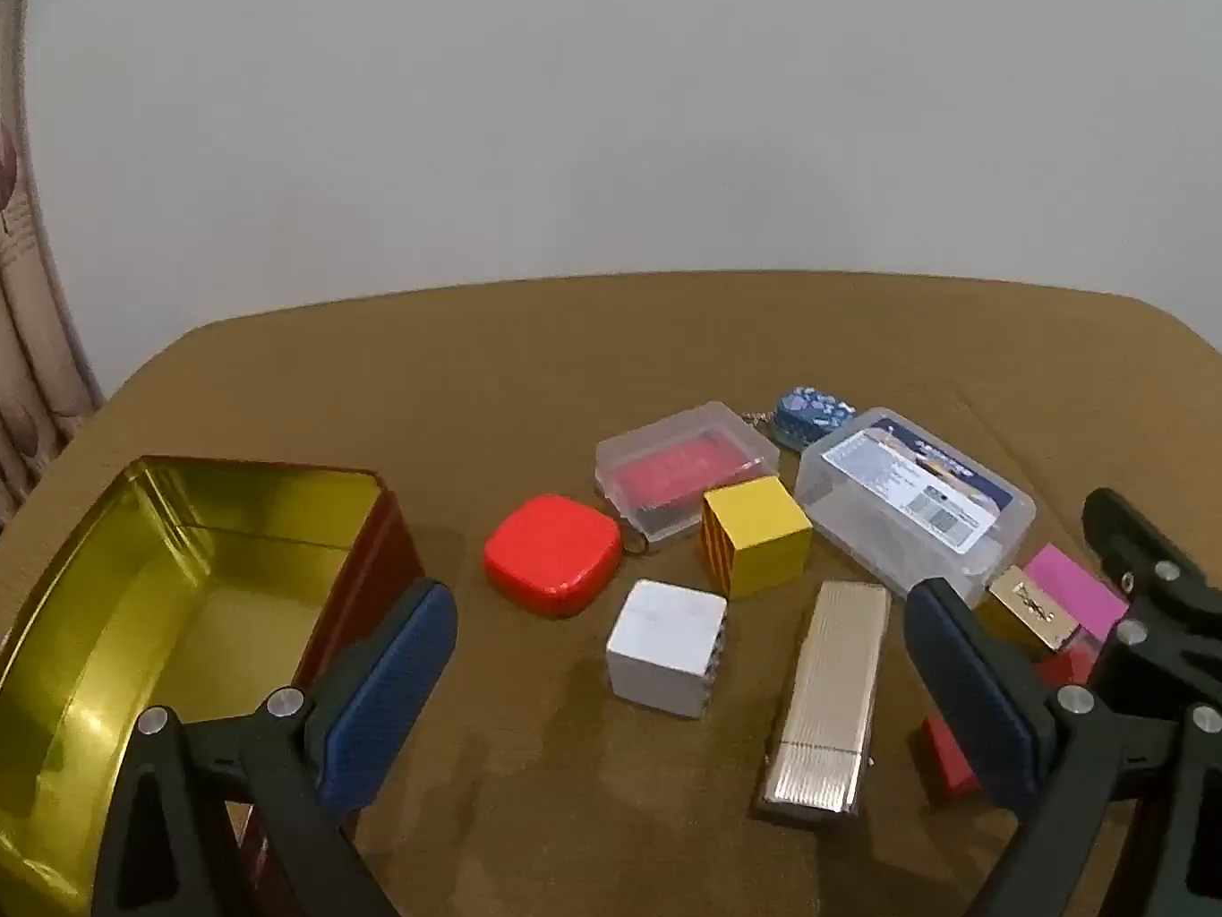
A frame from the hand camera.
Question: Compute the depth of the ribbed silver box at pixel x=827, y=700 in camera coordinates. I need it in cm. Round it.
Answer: 14 cm

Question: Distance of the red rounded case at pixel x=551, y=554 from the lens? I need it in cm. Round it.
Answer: 19 cm

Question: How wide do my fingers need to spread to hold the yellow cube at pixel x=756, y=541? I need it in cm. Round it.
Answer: 4 cm

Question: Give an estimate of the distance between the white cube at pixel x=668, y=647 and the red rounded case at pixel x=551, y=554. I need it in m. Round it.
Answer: 0.07 m

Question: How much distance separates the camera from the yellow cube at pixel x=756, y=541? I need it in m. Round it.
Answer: 0.19 m

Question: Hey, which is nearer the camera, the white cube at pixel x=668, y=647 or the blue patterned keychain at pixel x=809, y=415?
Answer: the white cube

